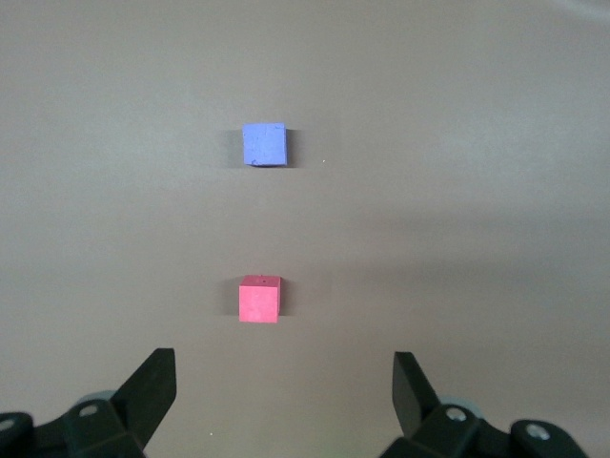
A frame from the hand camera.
1. If I want the fingers aimed exactly at the purple-blue cube @ (263, 138), how do I shift them without going forward (cm)?
left 5.5, up 16.6
2. How much reach is still needed along the approach axis to get level with the pinkish-red cube @ (259, 290) (cm)?
40.7
3. From the wrist camera view, is the pinkish-red cube @ (259, 290) on the gripper's left side?
Yes.
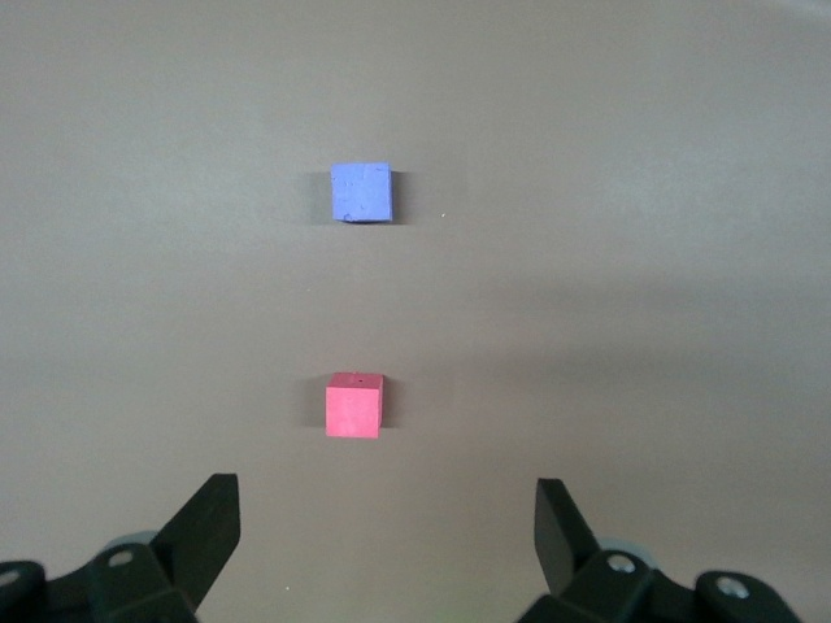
4. If I want the fingers aimed exactly at the purple-blue cube @ (361, 184), how do I shift them without going forward (cm)?
left 5.1, up 16.9
5. How much reach is still needed along the approach axis to get level with the purple-blue cube @ (361, 184) (cm)?
38.2
6. From the wrist camera view, is the pinkish-red cube @ (353, 392) on the gripper's left side?
Yes.
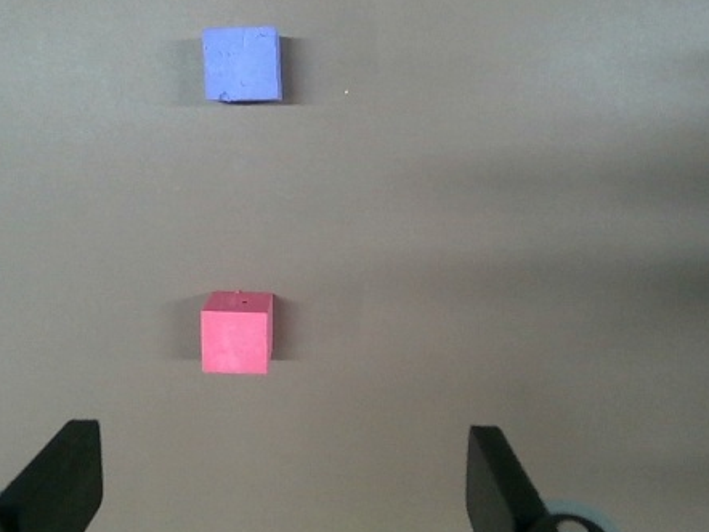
7. If I want the fingers aimed exactly at the purple-blue cube @ (243, 55), how do I shift them without going forward (cm)?
left 5.8, up 17.3
8. How much reach is still needed along the approach axis to get level with the purple-blue cube @ (243, 55) (cm)?
36.8
9. From the wrist camera view, is the pinkish-red cube @ (234, 316) on the gripper's left side?
Yes.
